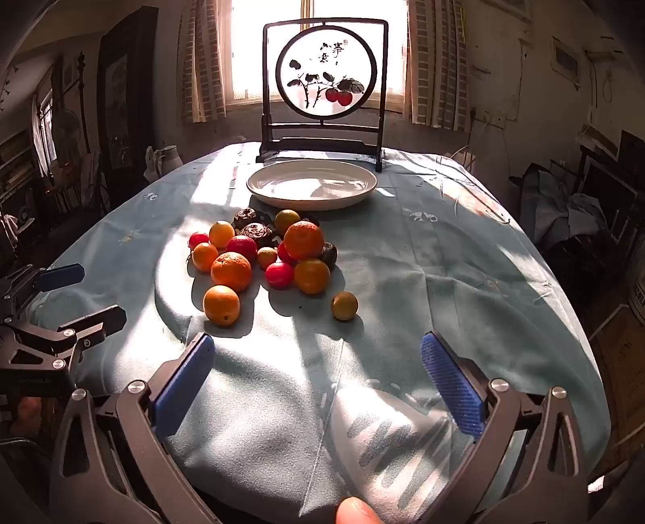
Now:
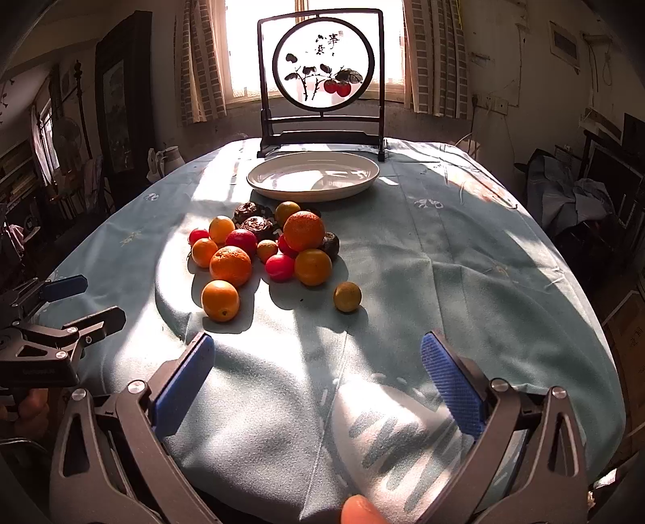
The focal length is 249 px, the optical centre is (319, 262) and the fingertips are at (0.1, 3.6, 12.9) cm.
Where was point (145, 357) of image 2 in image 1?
[146, 359]
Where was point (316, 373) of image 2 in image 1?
[315, 378]
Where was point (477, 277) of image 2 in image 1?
[468, 290]
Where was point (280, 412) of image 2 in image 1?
[282, 414]
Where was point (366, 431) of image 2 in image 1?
[362, 432]
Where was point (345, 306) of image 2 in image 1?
[343, 315]
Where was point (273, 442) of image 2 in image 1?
[275, 442]
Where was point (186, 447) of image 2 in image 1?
[189, 447]
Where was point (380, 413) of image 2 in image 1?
[376, 416]
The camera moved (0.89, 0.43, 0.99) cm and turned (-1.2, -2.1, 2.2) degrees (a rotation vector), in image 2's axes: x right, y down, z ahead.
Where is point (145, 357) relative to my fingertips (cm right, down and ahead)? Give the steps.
Same point in image 1: (146, 359)
Lens distortion: too large to triangulate
Depth ≈ 17.3 cm
Right of the camera ≈ -15.9 cm
Down from the camera ≈ 8.6 cm
Offset = (right, down, depth) − fingertips = (-15.9, 8.6, 17.3) − (0.1, 3.6, 12.9) = (-16.0, 5.0, 4.4) cm
If I closed now, would that point be between the fingertips? no
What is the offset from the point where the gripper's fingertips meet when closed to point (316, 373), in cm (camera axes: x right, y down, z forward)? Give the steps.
Same point in image 1: (315, 378)
Lens distortion: too large to triangulate
Depth ≈ 16.4 cm
Right of the camera ≈ -0.2 cm
Down from the camera ≈ 7.9 cm
Offset = (right, down, depth) − fingertips = (-0.2, 7.9, 16.4) − (0.1, 3.6, 12.9) = (-0.3, 4.3, 3.5) cm
If I closed now, would that point be between the fingertips? no
